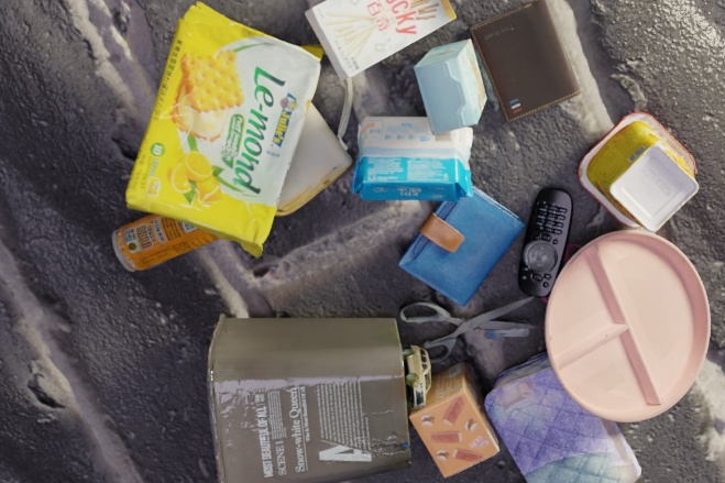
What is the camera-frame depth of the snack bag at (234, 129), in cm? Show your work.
Edges: (256, 29), (194, 227)
Physical size across the view ~ 22.7 cm
Size in the image = sqrt((256 - 194)**2 + (227 - 29)**2) = 207 px
Focal length ~ 1010 px
Depth = focal length * physical size / size in the image = 1010 * 22.7 / 207 = 110.8 cm
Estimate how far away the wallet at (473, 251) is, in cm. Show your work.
Edges: (495, 200), (429, 286)
Physical size across the view ~ 13.2 cm
Size in the image = sqrt((495 - 429)**2 + (286 - 200)**2) = 108 px
Depth = focal length * physical size / size in the image = 1010 * 13.2 / 108 = 123.4 cm
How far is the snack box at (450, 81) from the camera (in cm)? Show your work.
Edges: (441, 45), (462, 128)
Physical size across the view ~ 9.4 cm
Size in the image = sqrt((462 - 441)**2 + (128 - 45)**2) = 86 px
Depth = focal length * physical size / size in the image = 1010 * 9.4 / 86 = 110.4 cm
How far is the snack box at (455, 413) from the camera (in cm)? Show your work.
Edges: (434, 374), (477, 464)
Physical size across the view ~ 12.4 cm
Size in the image = sqrt((477 - 434)**2 + (464 - 374)**2) = 100 px
Depth = focal length * physical size / size in the image = 1010 * 12.4 / 100 = 125.2 cm
